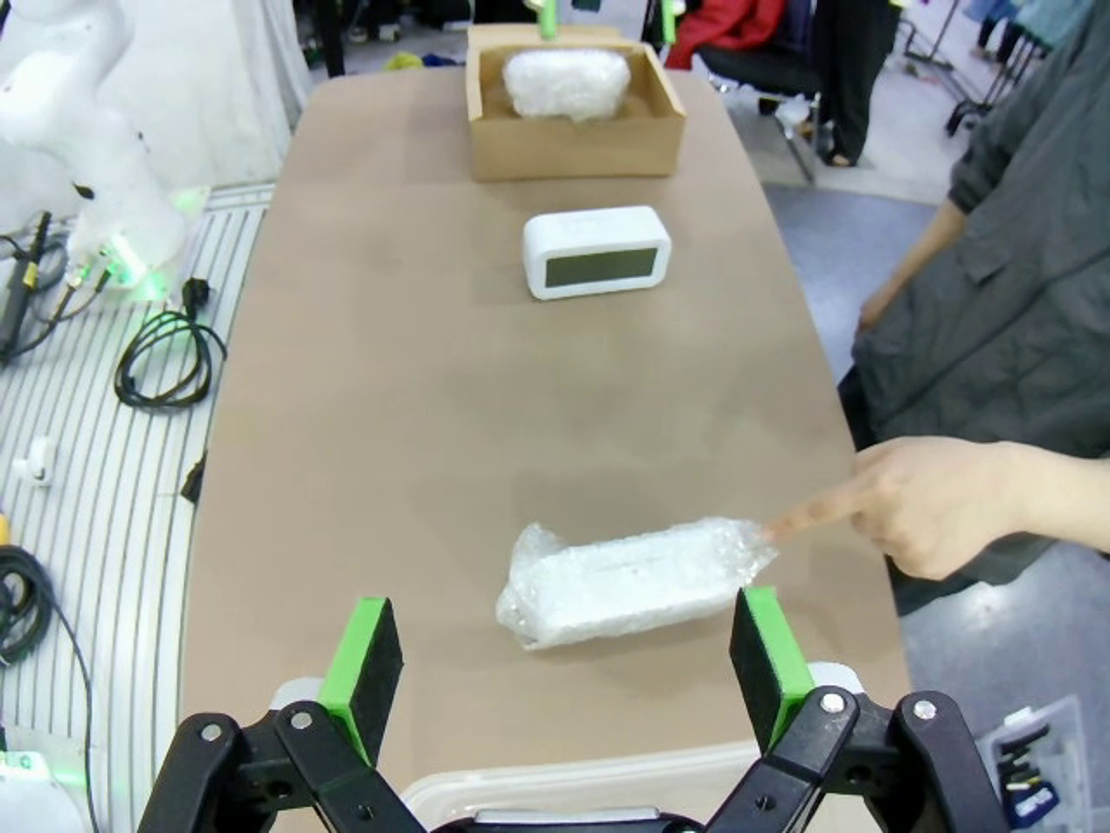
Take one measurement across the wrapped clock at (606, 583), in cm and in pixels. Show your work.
Real size: about 17.0 cm
Edge pixels: (504, 588), (753, 578)
Size in the image = sqrt((753 - 504)^2 + (588 - 578)^2) = 249 px
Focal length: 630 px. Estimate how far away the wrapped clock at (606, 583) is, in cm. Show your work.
Depth = focal length * real size / size in the image = 630 * 17.0 / 249 = 43.0 cm
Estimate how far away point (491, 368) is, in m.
0.57
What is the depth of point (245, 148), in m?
1.75
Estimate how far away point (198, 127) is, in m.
1.62
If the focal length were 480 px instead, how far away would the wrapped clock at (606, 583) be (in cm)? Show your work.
Depth = focal length * real size / size in the image = 480 * 17.0 / 249 = 32.8 cm
